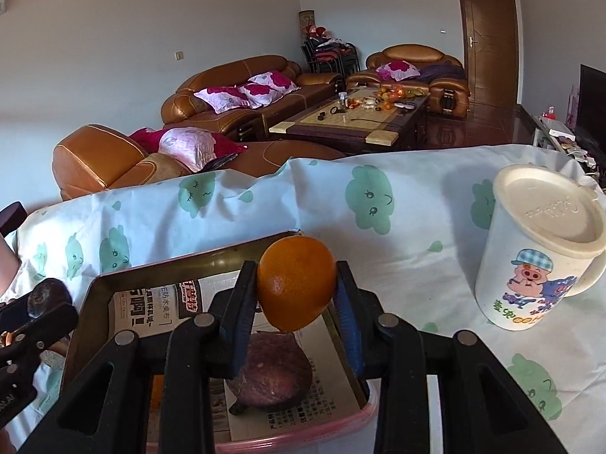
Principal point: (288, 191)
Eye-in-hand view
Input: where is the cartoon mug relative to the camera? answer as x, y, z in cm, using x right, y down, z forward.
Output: (13.8, 5.2, 11.6)
